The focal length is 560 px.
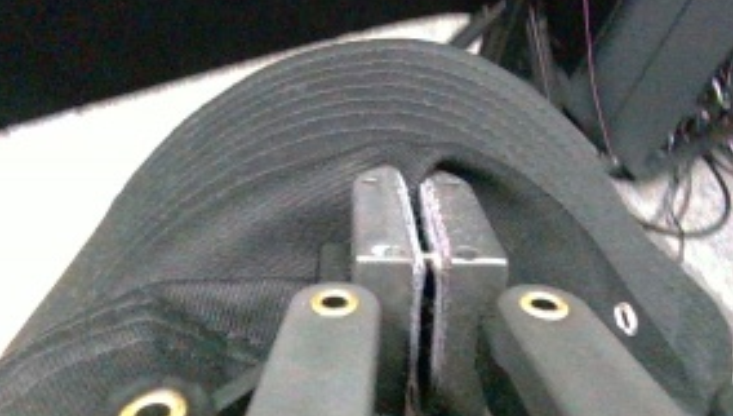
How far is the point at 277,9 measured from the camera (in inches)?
46.96

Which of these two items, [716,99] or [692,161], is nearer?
[716,99]

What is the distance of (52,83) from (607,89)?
1.24 metres

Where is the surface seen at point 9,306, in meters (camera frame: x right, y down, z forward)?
(-0.605, 0.166, 0.935)

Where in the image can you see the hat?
[372,107]

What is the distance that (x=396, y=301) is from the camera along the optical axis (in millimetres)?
83

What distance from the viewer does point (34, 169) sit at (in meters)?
1.09

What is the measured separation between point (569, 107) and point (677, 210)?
14.53 inches

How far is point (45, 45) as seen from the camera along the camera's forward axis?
3.259ft

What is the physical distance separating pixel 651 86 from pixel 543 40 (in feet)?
0.92

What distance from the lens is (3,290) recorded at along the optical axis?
0.95 m

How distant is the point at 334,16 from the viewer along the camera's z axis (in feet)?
4.24

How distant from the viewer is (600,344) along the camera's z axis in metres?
0.07

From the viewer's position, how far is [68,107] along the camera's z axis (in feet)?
3.70

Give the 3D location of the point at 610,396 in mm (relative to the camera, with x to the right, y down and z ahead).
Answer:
(24, 19, 58)

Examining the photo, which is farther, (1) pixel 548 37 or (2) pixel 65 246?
(1) pixel 548 37

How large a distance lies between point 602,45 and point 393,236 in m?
1.40

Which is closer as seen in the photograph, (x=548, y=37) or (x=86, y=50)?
(x=86, y=50)
